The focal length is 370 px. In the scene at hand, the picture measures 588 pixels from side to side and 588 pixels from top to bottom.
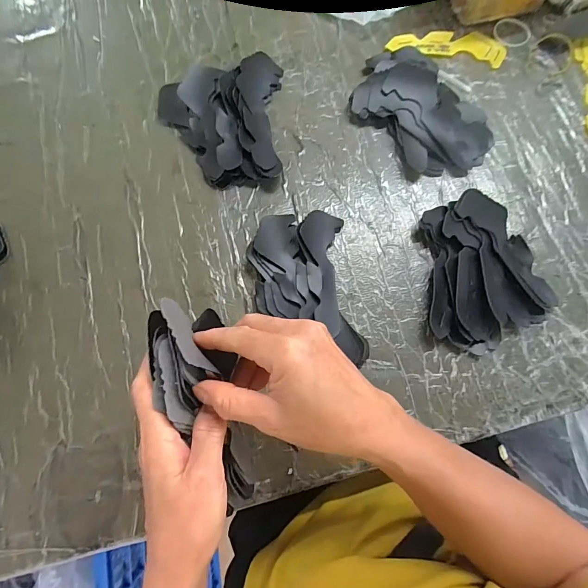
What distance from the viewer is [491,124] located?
17.57 inches

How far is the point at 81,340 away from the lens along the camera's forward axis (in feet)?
1.280

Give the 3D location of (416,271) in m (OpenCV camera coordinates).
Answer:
(0.135, -0.025, 0.409)

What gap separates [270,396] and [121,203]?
1.053 feet

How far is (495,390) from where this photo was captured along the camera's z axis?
370 millimetres

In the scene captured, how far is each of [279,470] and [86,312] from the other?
0.851 feet

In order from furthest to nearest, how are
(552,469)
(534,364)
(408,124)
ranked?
(552,469)
(408,124)
(534,364)

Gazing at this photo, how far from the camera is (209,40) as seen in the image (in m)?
0.482

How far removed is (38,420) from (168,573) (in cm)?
23.8

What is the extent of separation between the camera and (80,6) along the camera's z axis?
0.495 metres

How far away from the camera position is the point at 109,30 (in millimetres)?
486

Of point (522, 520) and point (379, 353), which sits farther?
point (379, 353)

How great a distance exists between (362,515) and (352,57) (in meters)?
0.531

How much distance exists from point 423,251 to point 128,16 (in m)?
0.487

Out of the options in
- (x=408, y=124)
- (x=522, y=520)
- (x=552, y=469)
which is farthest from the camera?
(x=552, y=469)

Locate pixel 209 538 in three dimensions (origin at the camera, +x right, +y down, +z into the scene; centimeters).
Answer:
(-5.0, 14.6, 22.2)

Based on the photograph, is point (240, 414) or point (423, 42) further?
point (423, 42)

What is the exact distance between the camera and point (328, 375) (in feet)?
0.740

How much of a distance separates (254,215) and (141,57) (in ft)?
0.871

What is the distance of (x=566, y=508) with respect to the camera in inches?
22.32

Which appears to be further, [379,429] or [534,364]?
[534,364]

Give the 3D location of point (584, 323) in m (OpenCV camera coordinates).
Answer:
(0.300, 0.031, 0.384)

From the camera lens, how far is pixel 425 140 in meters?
0.434
